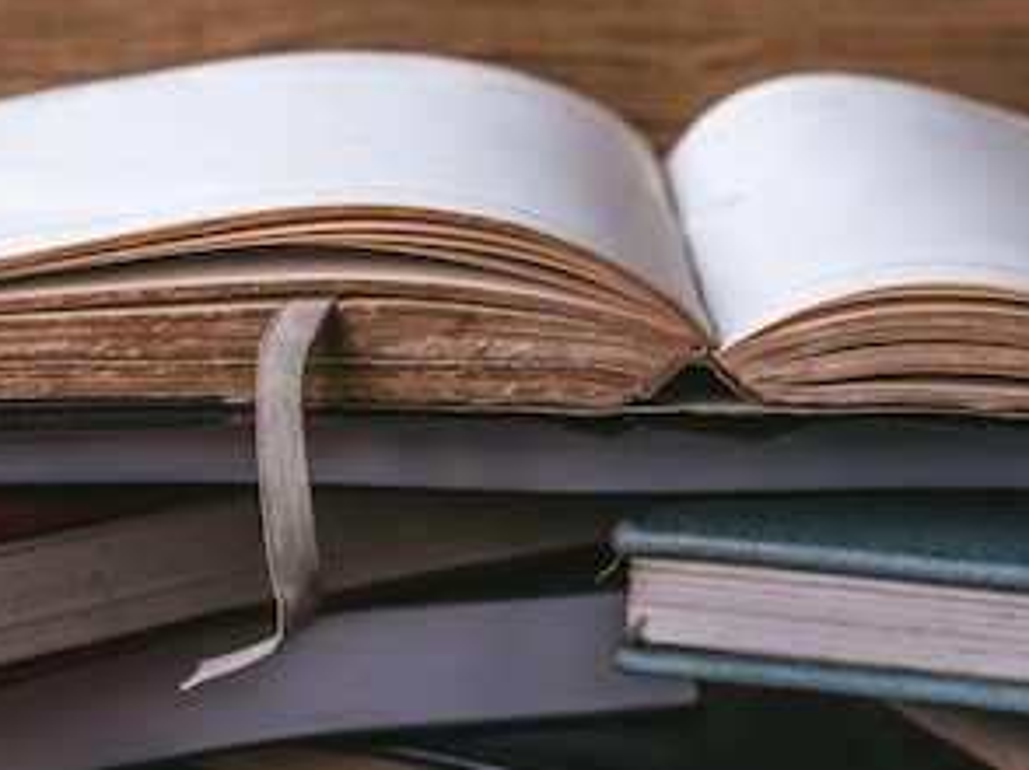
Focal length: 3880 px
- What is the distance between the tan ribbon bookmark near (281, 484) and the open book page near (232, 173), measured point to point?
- 5.9 cm
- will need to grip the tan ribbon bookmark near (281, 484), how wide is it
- 0.7 cm
